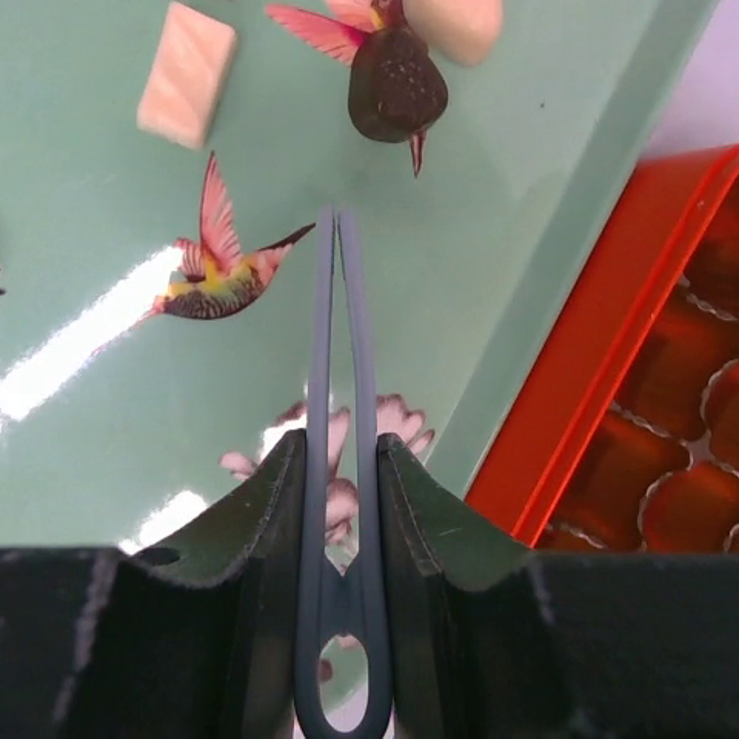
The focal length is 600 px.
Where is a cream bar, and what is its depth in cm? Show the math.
Pixel: (187, 74)
Opposite edges: (151, 65), (221, 87)
Size in the image = sqrt((221 - 151)^2 + (87 - 65)^2) = 73 px
Physical size: about 2.0 cm
Depth = focal length * physical size / size in the image = 600 * 2.0 / 73 = 16.4 cm
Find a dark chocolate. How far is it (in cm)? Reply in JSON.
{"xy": [394, 83], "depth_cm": 17.9}
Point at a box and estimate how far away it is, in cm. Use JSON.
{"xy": [571, 416], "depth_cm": 18.2}
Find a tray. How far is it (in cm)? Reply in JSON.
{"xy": [541, 185], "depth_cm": 21.3}
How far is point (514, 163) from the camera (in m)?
0.209
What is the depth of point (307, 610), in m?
0.105
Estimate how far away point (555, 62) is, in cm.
20.5
